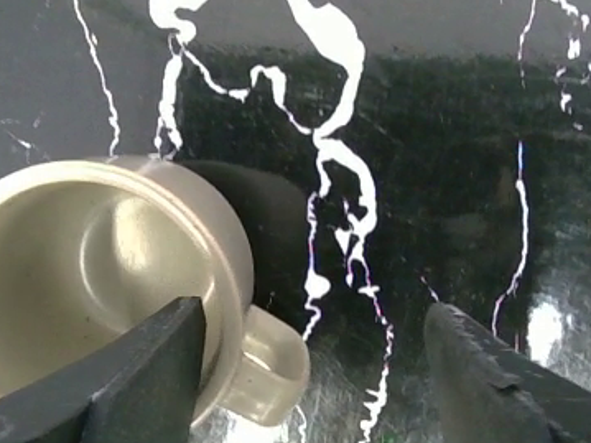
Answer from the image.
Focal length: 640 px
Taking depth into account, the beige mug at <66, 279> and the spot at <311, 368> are 7.2 cm apart.
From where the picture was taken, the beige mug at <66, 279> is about 17.4 cm away.
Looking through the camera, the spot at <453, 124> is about 17.1 cm away.
